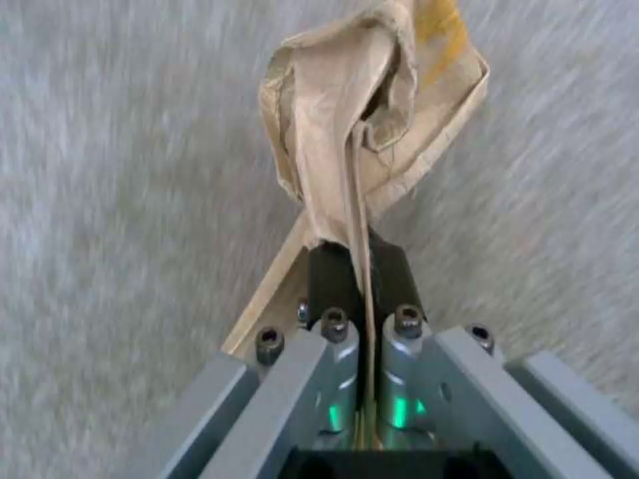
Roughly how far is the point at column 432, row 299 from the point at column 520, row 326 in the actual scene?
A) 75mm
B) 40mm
B
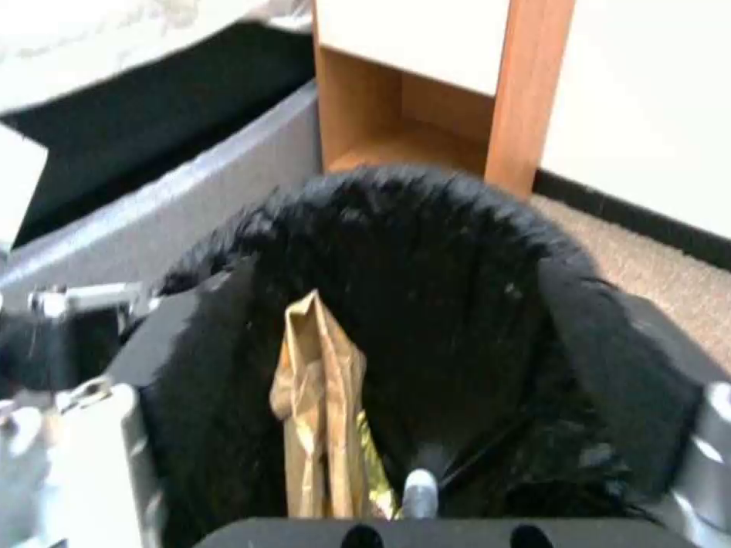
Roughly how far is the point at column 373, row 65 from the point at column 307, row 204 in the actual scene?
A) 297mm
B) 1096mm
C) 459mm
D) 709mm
D
